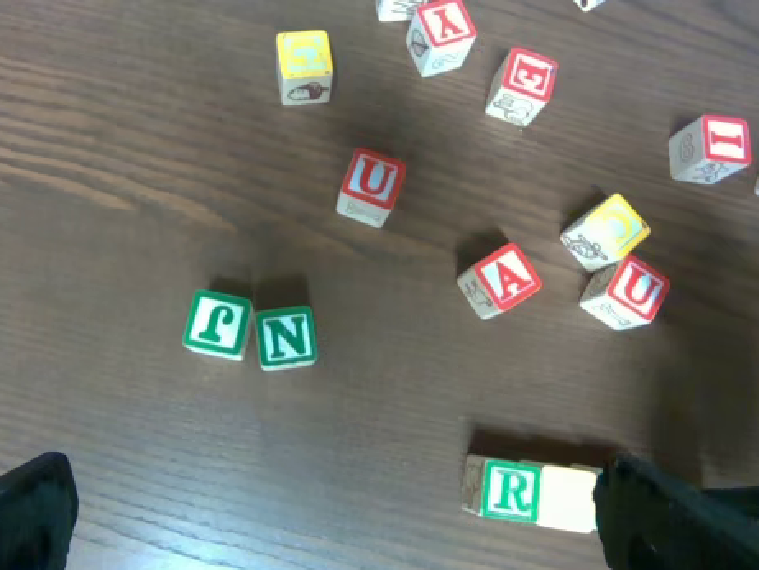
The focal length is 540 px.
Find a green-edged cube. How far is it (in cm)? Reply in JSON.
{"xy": [500, 483], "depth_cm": 26.9}
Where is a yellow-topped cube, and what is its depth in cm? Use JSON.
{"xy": [303, 56], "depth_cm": 30.7}
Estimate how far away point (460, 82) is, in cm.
34.8
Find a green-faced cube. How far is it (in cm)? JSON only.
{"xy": [219, 314], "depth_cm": 27.3}
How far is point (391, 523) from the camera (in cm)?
28.9
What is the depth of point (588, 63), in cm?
36.0
